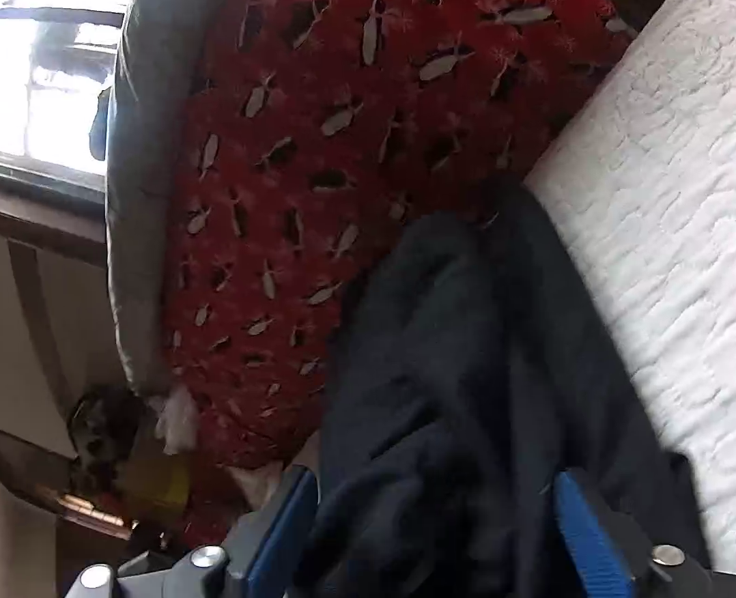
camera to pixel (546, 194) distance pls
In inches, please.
about 11.4in
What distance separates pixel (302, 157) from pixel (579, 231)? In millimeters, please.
about 267mm
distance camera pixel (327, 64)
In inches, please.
about 12.9in
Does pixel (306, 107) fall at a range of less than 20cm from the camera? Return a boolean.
false
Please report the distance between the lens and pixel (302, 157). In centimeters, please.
about 39.3cm
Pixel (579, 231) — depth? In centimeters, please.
about 24.1cm
